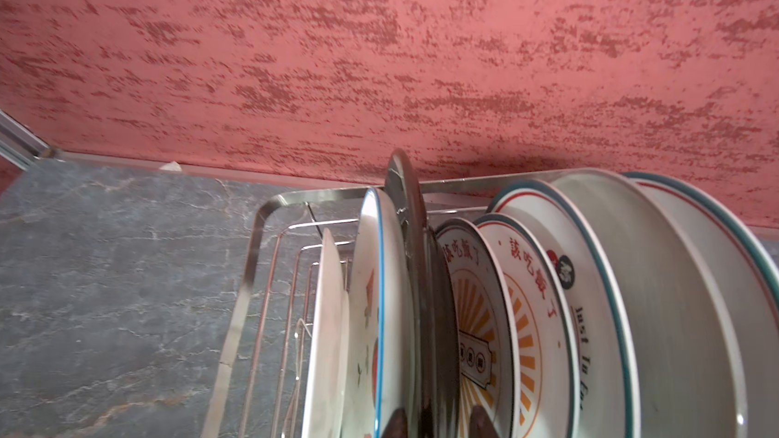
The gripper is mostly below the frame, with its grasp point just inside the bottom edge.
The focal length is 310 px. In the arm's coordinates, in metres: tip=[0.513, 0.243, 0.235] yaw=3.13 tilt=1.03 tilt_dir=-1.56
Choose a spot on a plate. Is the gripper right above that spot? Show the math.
Plate: pixel (772, 337)
Going straight down, the gripper lands at: (430, 427)
Gap right in the picture ≈ 0.135 m
Gap up in the picture ≈ 0.029 m
Picture right, in the arm's axes = (cos(yaw), sin(yaw)) = (cos(3.13), sin(3.13)) = (-1.000, 0.012)
Picture up, in the arm's axes = (-sin(yaw), cos(yaw)) = (-0.012, -1.000)
Move = gap right × picture right + gap up × picture up = 0.135 × (-1.000, 0.012) + 0.029 × (-0.012, -1.000) = (-0.135, -0.027) m
Target = tip + move = (0.513, 0.243) + (-0.135, -0.027) = (0.378, 0.216) m
Length of the move = √((-0.135)² + (-0.027)²) = 0.138 m
Lined up (within 0.02 m)? 0.138 ≥ 0.02, so no
